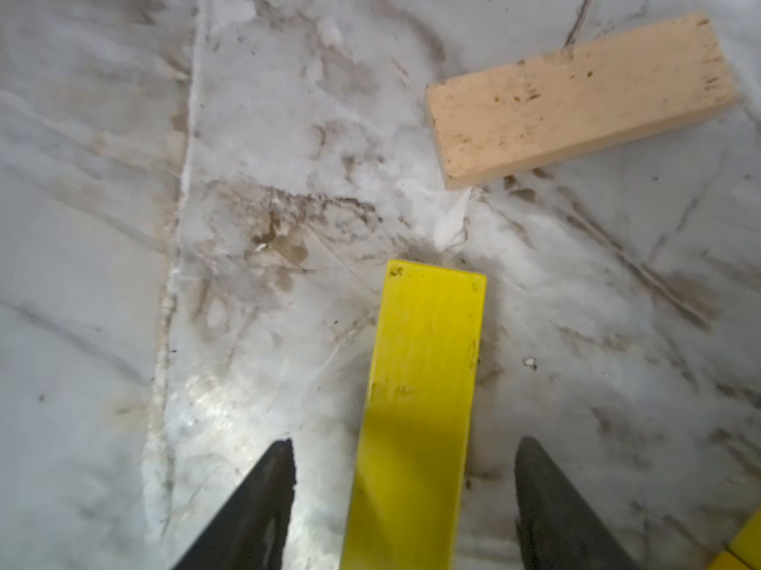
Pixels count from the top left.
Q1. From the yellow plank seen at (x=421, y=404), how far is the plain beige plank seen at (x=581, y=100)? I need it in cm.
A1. 9.5 cm

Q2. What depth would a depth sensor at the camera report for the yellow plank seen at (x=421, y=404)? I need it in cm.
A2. 10.8 cm

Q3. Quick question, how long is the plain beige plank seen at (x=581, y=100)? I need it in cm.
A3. 9.0 cm

